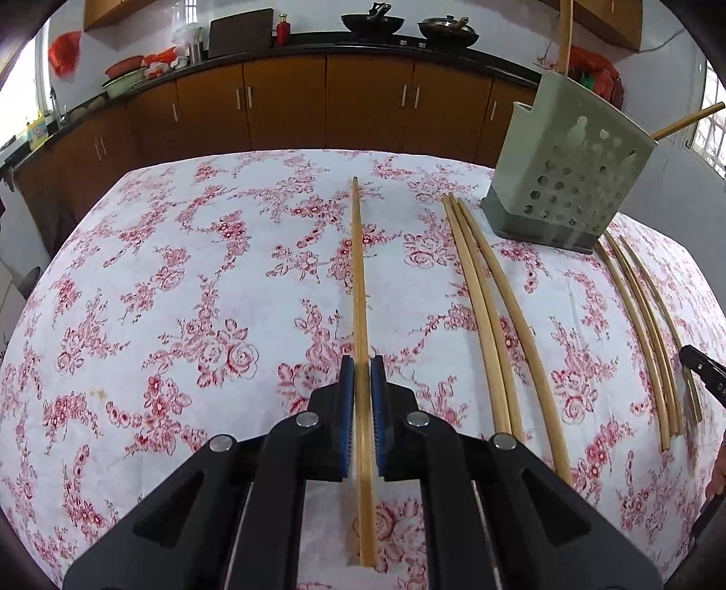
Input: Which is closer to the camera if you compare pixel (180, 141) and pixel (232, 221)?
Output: Pixel (232, 221).
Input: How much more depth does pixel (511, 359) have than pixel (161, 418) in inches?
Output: 1.5 inches.
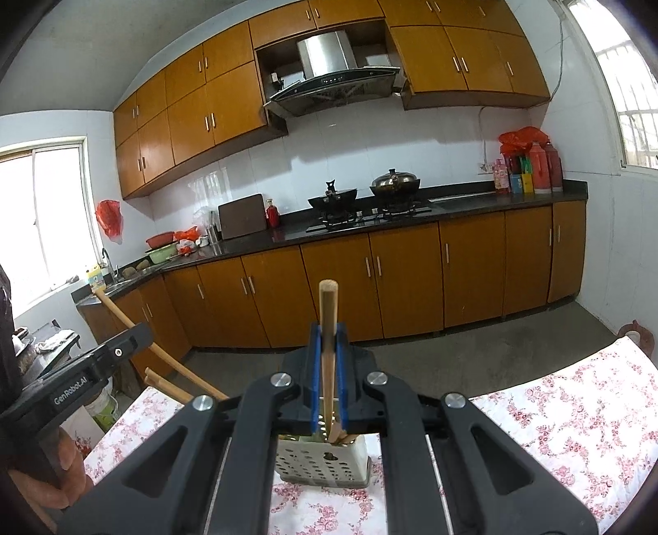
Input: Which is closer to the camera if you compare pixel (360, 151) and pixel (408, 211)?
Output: Pixel (408, 211).
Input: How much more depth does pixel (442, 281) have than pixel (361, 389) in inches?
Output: 48.5 inches.
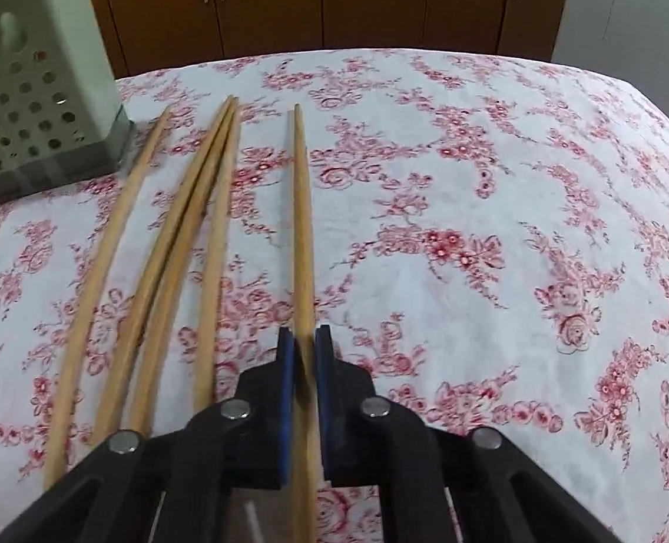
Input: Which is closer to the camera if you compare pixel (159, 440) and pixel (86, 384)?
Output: Pixel (159, 440).
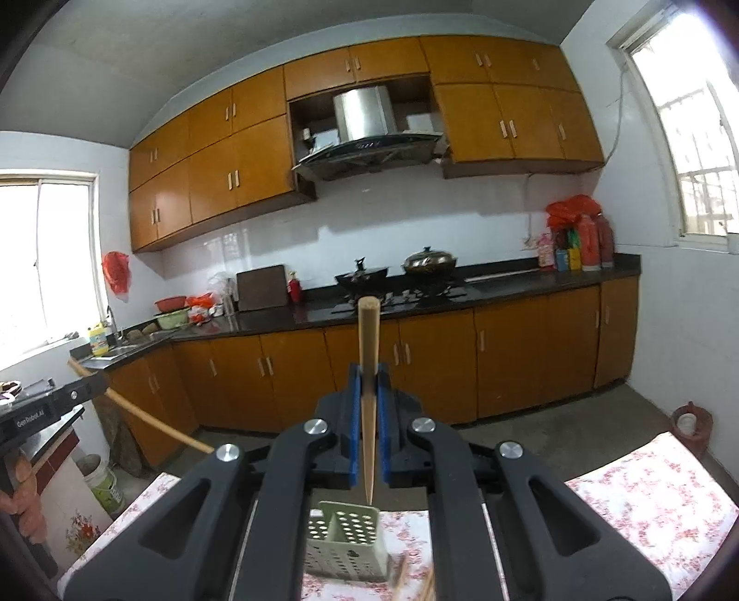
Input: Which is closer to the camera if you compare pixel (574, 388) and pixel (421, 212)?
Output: Pixel (574, 388).
